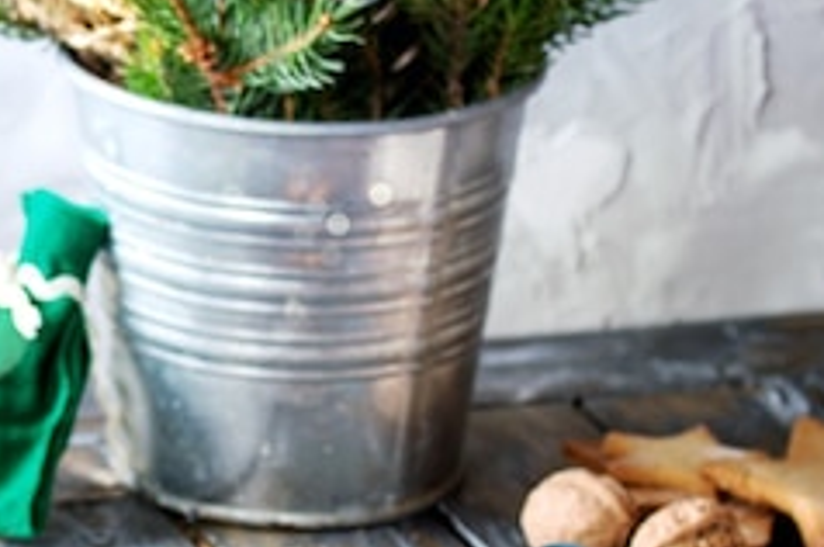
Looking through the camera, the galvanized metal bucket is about 1.59 m away.
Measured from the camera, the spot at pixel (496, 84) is 1.59 m away.
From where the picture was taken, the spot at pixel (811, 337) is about 1.78 m away.
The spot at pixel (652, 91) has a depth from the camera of 1.90 m.
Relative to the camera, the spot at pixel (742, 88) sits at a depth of 1.91 m.
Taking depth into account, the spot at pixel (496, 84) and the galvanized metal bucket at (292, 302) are 0.09 m apart.
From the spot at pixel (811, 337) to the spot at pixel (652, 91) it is 0.15 m.
